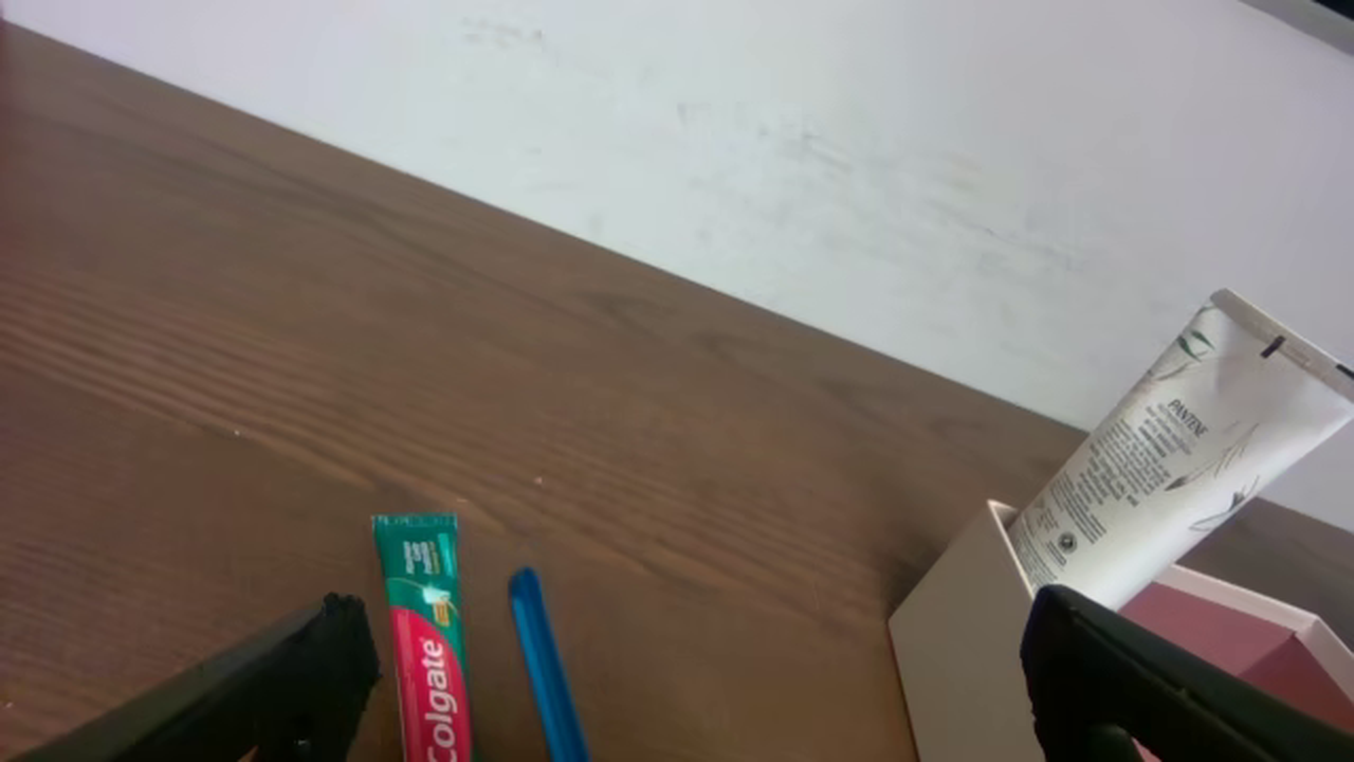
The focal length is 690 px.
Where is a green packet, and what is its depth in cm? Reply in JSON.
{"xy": [415, 538], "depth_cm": 28.3}
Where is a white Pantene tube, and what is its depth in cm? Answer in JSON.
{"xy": [1238, 401], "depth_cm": 24.1}
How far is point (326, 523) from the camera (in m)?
0.286
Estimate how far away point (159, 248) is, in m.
0.388
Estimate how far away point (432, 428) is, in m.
0.353
